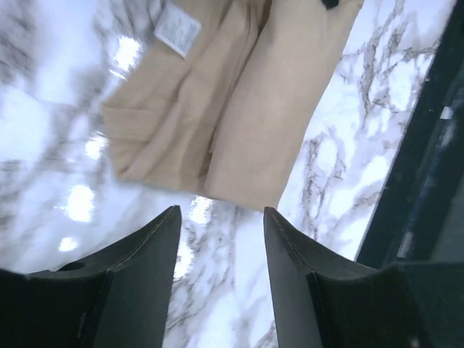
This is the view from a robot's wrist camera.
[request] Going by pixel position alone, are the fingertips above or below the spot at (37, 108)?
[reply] The fingertips appear below the spot at (37, 108) in the photo.
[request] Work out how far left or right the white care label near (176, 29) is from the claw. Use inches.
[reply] My estimate is 1.6 inches left.
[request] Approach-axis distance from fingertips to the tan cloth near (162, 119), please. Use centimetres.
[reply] Around 11.0 centimetres to go.
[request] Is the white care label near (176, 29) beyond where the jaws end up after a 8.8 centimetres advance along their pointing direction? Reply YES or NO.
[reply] YES
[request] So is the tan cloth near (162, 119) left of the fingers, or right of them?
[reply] Looks like left.
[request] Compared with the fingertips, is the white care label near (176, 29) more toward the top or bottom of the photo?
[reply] The white care label near (176, 29) is nearer the top of the photo than the fingertips.
